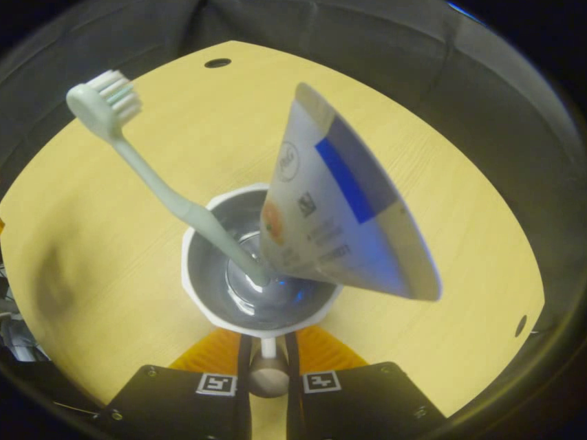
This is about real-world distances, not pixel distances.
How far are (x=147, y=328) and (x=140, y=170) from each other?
0.667ft

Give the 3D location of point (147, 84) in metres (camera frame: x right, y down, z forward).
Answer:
(-0.287, -0.324, 0.299)

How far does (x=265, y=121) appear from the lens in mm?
267

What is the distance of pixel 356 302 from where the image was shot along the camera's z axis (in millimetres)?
195

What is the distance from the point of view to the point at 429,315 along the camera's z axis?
0.192 metres

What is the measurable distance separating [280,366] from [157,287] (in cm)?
16.5

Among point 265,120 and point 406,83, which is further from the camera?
point 406,83

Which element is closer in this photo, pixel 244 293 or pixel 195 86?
pixel 244 293

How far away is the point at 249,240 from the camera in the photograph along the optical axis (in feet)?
0.474

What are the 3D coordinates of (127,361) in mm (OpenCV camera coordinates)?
(-177, 182, 142)

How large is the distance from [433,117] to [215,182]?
0.404 metres

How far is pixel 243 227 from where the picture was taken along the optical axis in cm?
13.5

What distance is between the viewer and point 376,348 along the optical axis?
17.8cm

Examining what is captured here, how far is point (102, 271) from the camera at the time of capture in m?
0.177

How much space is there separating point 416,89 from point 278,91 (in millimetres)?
264

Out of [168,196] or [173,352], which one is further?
[173,352]

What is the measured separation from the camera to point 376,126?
28.1 cm
